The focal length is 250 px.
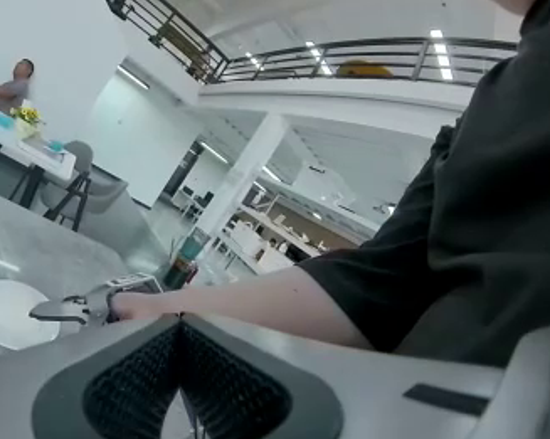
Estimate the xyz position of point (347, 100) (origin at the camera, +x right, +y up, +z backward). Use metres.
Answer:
(0.803, 1.190, -2.573)

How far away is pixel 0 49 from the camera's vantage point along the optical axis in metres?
1.216

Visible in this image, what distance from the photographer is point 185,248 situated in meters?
2.695

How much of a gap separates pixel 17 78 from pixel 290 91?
323.3 centimetres

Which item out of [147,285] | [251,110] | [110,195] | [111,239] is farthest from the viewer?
[251,110]

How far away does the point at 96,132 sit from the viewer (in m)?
4.323

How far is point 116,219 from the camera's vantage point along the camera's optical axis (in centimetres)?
330.2

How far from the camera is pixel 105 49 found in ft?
6.934

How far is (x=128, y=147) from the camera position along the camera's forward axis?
4930 millimetres

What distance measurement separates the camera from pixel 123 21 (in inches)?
126.20

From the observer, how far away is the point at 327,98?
2.734 metres

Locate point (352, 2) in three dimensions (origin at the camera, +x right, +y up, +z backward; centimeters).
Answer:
(185.1, 402.1, -413.8)

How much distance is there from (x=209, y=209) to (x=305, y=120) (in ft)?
5.209

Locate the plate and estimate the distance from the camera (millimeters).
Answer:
[12,313], 256 millimeters

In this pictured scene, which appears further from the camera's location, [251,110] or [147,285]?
[251,110]

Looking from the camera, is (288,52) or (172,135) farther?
(172,135)

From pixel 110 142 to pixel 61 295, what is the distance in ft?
18.353

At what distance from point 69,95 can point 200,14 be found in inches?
243.95
